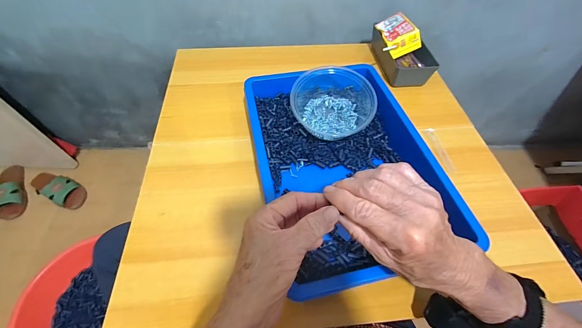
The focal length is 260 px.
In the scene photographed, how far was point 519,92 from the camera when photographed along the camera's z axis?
86.0 cm

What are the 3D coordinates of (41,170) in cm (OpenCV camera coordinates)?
(-93.1, 2.5, 98.1)

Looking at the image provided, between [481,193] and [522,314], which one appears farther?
[481,193]

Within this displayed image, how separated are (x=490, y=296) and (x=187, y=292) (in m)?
0.32

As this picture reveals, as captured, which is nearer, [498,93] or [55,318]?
[55,318]

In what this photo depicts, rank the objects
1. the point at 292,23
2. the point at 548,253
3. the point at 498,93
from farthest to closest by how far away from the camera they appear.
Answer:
1. the point at 498,93
2. the point at 292,23
3. the point at 548,253

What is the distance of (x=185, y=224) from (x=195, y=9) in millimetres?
513

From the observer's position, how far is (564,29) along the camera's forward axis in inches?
27.75

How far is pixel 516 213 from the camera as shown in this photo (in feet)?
1.32

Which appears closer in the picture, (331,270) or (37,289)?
(331,270)

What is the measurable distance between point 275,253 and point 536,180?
1278 millimetres

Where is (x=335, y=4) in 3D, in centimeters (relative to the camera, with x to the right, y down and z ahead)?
(10.4, -37.5, 61.8)

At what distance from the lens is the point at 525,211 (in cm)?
40.2

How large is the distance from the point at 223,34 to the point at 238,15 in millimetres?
70

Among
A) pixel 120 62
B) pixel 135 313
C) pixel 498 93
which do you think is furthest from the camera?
pixel 498 93

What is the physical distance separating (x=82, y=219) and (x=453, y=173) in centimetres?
112.1

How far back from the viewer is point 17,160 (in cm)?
94.4

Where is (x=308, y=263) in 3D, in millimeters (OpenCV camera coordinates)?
(23, 126, 333)

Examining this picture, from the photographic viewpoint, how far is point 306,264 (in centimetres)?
33.4

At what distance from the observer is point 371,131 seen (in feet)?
1.51

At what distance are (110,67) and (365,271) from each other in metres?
0.81

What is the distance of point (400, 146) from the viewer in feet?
1.41

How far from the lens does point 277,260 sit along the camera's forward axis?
20.7 cm
